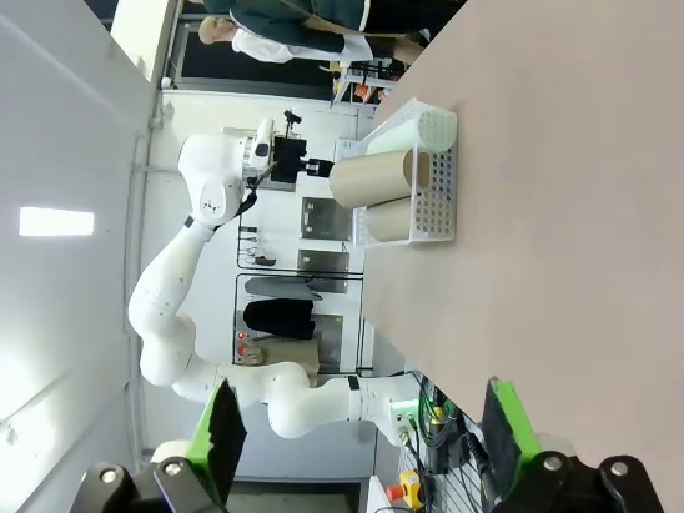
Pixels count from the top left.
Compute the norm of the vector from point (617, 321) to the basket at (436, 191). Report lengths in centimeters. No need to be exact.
The vector from point (617, 321) to the basket at (436, 191) has a length of 35 centimeters.
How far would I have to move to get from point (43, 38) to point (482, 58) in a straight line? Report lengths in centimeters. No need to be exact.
A straight line from point (43, 38) to point (482, 58) would be 246 centimeters long.
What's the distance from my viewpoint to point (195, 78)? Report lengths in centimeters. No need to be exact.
The distance from the camera to point (195, 78) is 408 centimeters.
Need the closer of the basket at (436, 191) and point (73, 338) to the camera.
Comparing the basket at (436, 191) and point (73, 338), the smaller distance from the camera belongs to the basket at (436, 191).
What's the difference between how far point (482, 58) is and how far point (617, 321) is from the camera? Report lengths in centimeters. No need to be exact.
Behind point (617, 321), at a greater camera distance, sits point (482, 58), by 25 centimeters.
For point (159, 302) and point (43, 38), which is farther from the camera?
In terms of distance to the camera, between point (159, 302) and point (43, 38) the larger belongs to point (43, 38).
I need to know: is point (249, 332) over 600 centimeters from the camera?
No
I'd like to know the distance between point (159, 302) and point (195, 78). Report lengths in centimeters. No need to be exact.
The vector from point (159, 302) to point (195, 78) has a length of 385 centimeters.
